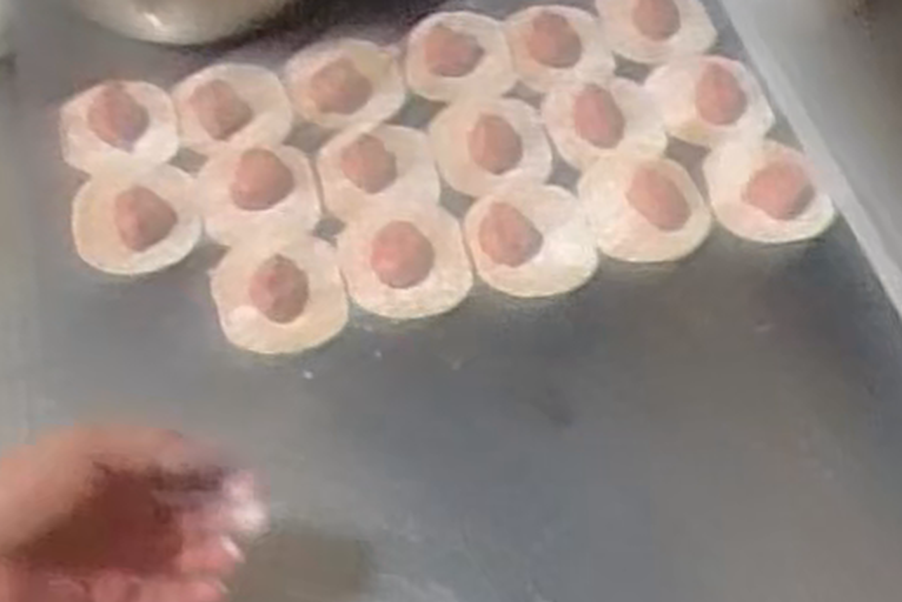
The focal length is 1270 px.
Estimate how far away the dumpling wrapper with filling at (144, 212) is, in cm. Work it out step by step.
Endpoints: (70, 219), (201, 220)
Physical size ≈ 7.9 cm
Apparent size = √((201 - 70)² + (220 - 219)²) = 131 px
Distance = focal length · physical size / apparent size = 1270 · 7.9 / 131 = 76.6 cm
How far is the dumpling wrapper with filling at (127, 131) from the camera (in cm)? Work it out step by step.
Endpoints: (59, 127), (177, 127)
Physical size ≈ 7.6 cm
Apparent size = 177 - 59 = 118 px
Distance = focal length · physical size / apparent size = 1270 · 7.6 / 118 = 81.8 cm
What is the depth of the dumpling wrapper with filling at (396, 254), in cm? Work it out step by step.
Endpoints: (338, 260), (470, 260)
Physical size ≈ 7.9 cm
Apparent size = 470 - 338 = 132 px
Distance = focal length · physical size / apparent size = 1270 · 7.9 / 132 = 76.0 cm
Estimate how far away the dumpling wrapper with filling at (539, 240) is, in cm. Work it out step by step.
Endpoints: (465, 240), (594, 240)
Physical size ≈ 7.9 cm
Apparent size = 594 - 465 = 129 px
Distance = focal length · physical size / apparent size = 1270 · 7.9 / 129 = 77.8 cm
